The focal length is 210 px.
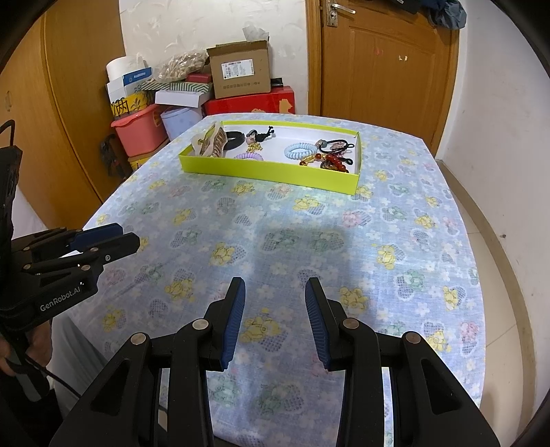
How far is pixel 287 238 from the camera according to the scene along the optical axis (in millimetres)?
223

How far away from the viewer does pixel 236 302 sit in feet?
0.320

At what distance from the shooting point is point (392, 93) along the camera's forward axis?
0.821 metres

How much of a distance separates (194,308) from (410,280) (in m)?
0.213

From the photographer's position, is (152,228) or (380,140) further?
(380,140)

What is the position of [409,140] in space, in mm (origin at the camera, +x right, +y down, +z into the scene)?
(313, -209, 384)

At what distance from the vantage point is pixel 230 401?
0.120 m

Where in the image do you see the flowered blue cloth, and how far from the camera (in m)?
(395, 220), 0.231 m

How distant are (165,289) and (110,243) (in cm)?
7.8

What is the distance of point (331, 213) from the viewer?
24.4 cm

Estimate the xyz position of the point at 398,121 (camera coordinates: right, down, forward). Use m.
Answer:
(0.723, -0.631, 0.948)

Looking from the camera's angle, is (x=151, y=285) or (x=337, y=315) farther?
(x=151, y=285)

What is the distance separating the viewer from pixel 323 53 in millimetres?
709

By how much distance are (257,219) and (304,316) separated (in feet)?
0.403

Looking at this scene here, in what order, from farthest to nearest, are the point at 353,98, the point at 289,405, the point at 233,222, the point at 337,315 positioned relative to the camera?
1. the point at 353,98
2. the point at 233,222
3. the point at 289,405
4. the point at 337,315

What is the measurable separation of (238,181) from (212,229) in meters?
0.092

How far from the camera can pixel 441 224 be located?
8.68 inches

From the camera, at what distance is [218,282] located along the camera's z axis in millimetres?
193
